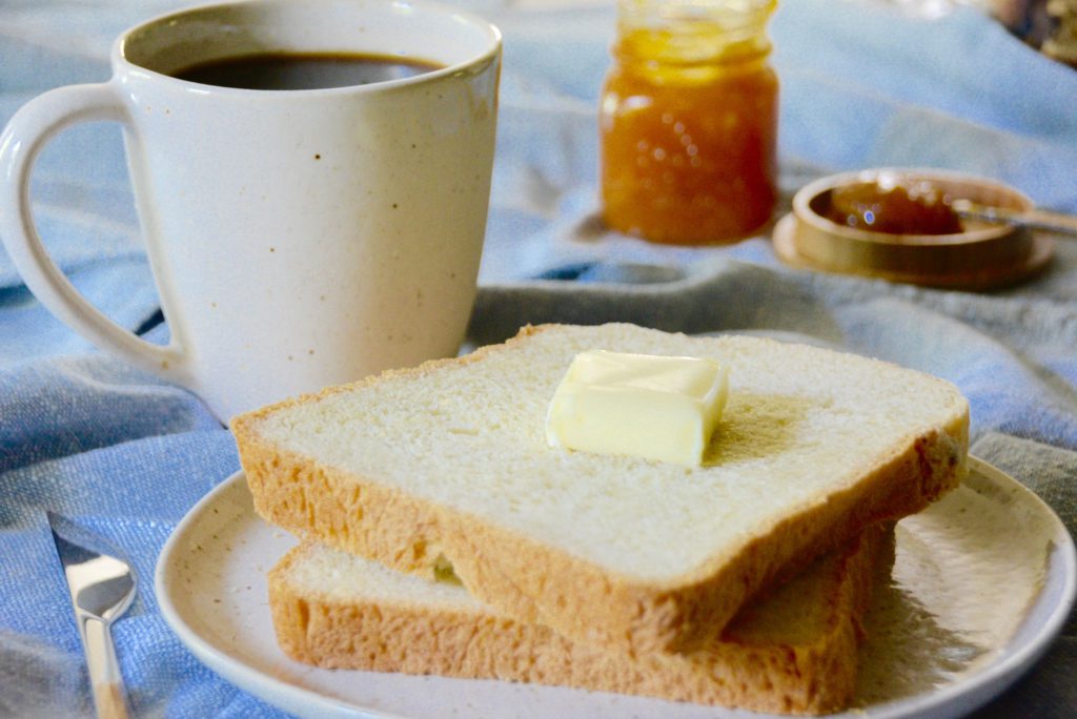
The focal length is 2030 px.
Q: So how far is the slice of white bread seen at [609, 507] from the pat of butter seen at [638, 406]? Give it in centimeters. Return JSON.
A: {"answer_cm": 2.3}
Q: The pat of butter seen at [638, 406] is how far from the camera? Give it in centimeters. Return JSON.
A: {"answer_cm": 38.0}
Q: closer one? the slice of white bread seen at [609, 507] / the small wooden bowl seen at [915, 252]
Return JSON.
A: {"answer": "slice of white bread"}
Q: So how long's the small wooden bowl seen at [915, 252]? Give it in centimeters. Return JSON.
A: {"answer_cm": 7.9}
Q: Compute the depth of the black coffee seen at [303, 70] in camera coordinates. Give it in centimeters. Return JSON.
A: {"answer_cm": 50.1}
